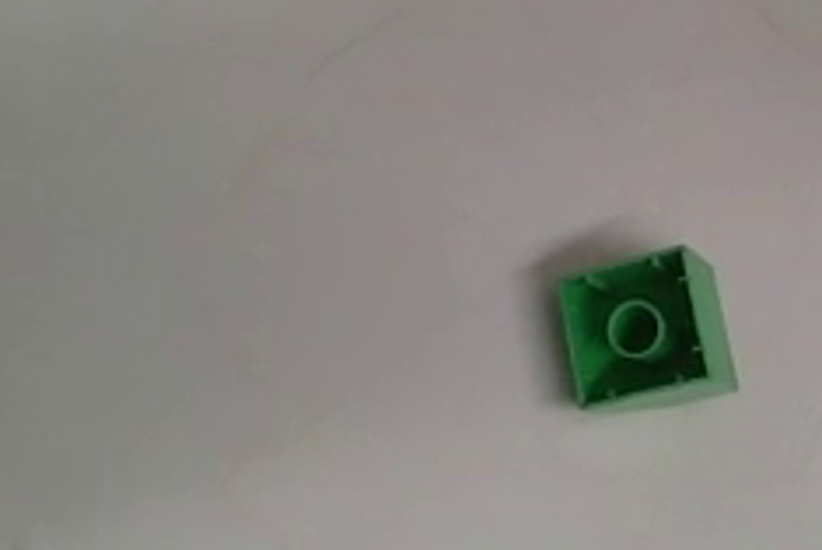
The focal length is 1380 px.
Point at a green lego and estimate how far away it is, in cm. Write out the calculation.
Pixel: (645, 320)
Edge pixels: (568, 348), (722, 315)
Size in the image = √((722 - 568)² + (348 - 315)²) = 157 px
True size ≈ 3.6 cm
Depth = focal length × true size / size in the image = 1380 × 3.6 / 157 = 31.6 cm
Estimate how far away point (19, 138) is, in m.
0.283
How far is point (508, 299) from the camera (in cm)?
32.2
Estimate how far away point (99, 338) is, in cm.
27.8
